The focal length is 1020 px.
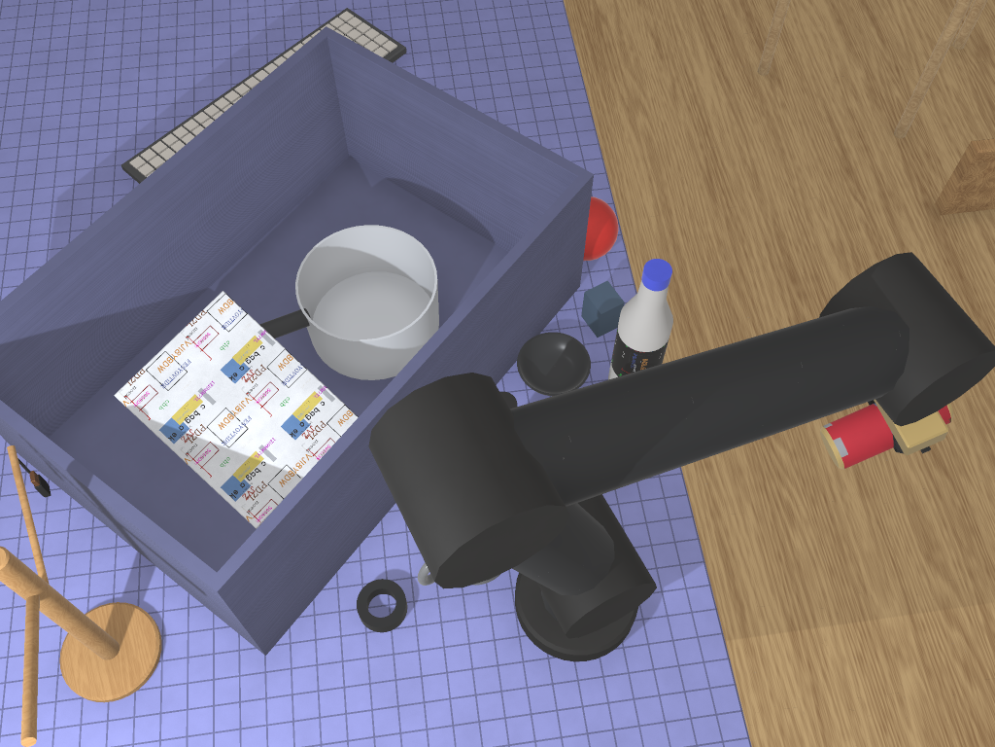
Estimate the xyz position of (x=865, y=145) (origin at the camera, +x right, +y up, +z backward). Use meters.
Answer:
(0.910, 0.564, -2.517)

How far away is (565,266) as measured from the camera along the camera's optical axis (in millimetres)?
1237

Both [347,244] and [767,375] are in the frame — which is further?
[347,244]

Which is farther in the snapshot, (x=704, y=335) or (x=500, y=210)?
(x=704, y=335)

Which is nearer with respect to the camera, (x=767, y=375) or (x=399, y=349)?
(x=767, y=375)

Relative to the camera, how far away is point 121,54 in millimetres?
1547

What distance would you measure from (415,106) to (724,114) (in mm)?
1521

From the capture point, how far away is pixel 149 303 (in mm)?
1244

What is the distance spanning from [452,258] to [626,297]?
9.28 inches

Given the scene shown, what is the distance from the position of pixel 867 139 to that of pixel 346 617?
1.971m

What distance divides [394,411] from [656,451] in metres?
0.190

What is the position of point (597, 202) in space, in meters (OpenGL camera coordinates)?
(0.128, 0.219, -1.308)

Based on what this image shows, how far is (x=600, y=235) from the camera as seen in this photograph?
51.05 inches

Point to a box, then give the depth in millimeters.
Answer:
(237,409), 1074 millimeters

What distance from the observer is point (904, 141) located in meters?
2.524

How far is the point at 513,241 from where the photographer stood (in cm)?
133.2

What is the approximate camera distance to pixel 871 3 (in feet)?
9.097

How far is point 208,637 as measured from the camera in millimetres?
1104
